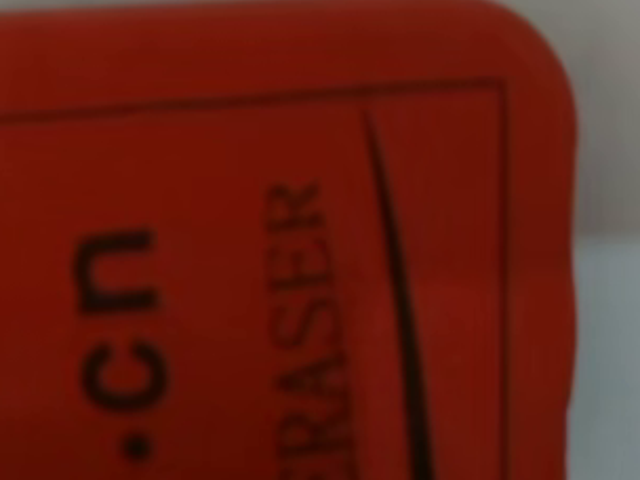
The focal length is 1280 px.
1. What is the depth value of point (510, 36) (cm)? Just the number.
9.3
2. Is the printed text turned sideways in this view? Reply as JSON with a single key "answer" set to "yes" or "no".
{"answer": "yes"}
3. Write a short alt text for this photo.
Close-up of a red eraser with black lettering
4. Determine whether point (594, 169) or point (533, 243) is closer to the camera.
point (533, 243)
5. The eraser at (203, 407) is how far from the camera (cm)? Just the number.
9.1
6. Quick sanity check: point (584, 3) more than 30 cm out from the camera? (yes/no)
No.
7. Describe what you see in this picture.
A red object with rounded corners fills most of the view, shown very close and a little blurry. Black print on it reads "ERASER" and ".cn" sideways, next to a tapering black stroke and a thin dark border line. The background on the right is plain pale grey and white.
